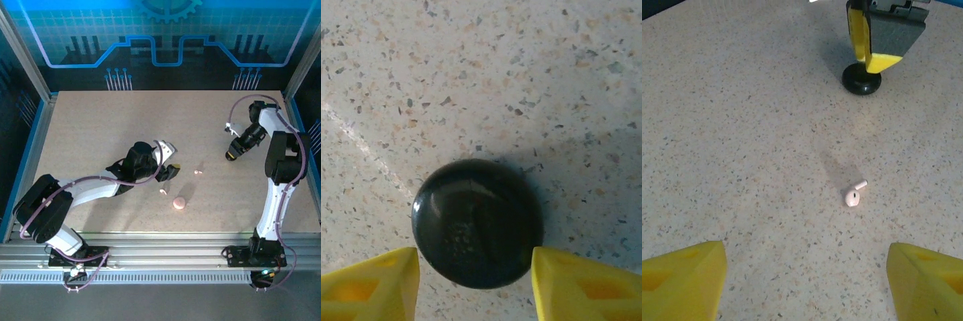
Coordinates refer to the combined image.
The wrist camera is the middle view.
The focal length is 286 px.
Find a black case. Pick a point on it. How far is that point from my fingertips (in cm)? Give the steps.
Where the fingertips would meet: at (474, 261), depth ≈ 9.3 cm
Black case: at (477, 223), depth ≈ 9.3 cm
Ahead = object depth - fingertip depth = 9.3 - 9.3 = 0.0 cm
Right of the fingertips ≈ 0.1 cm
Down from the fingertips ≈ -1.2 cm
Total distance = sqrt(ahead^2 + right^2 + down^2) = sqrt(0.0^2 + 0.1^2 + (-1.2)^2) = 1.2 cm
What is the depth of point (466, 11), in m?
0.100
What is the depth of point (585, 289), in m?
0.070
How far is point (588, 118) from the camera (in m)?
0.096
